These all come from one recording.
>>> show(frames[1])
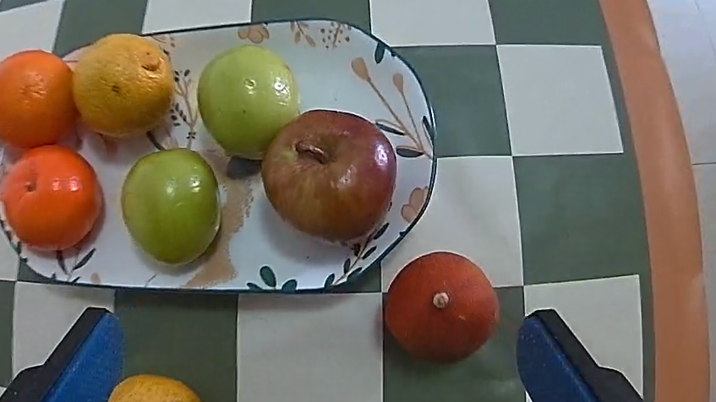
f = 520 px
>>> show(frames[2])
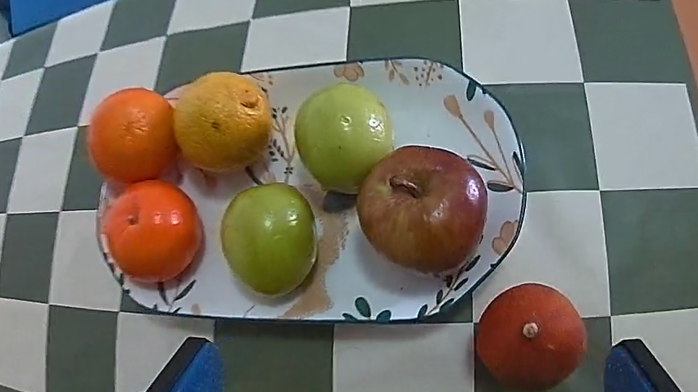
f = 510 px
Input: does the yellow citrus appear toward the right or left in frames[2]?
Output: left
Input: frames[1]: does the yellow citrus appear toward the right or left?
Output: left
